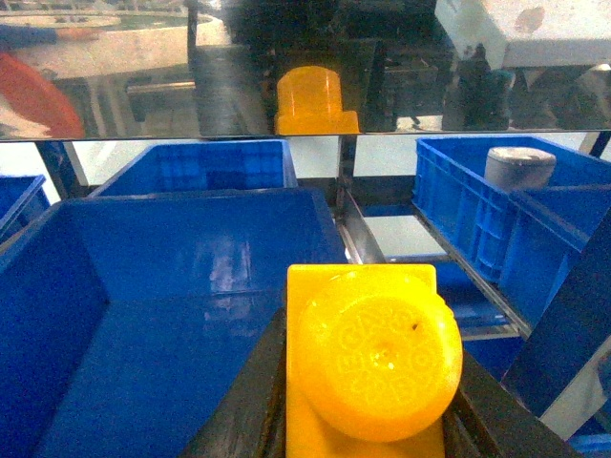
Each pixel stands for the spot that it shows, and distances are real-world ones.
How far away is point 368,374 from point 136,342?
0.536 meters

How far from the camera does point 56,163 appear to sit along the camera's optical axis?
2.797ft

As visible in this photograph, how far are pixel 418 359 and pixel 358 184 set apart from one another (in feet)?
3.178

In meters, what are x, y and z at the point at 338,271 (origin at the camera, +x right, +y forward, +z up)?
(0.005, 0.079, -0.007)

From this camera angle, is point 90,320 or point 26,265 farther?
point 90,320

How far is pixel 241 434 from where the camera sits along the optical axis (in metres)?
0.061

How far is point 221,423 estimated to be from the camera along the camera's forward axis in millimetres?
63

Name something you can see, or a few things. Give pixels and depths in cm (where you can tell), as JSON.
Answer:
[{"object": "blue crate", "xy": [191, 287]}, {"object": "yellow two-stud brick", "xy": [367, 367], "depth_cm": 6.3}]

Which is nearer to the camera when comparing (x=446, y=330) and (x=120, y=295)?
(x=446, y=330)

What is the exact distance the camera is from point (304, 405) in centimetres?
7.3

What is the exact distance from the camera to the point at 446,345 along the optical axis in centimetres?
6.4

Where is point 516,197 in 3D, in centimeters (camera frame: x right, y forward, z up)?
(28.8, 55.1, 5.4)

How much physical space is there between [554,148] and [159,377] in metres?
0.943

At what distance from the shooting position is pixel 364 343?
64 millimetres

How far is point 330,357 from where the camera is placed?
0.065 metres

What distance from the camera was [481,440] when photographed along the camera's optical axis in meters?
0.063

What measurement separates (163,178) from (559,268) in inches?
32.61

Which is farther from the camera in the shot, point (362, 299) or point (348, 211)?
point (348, 211)
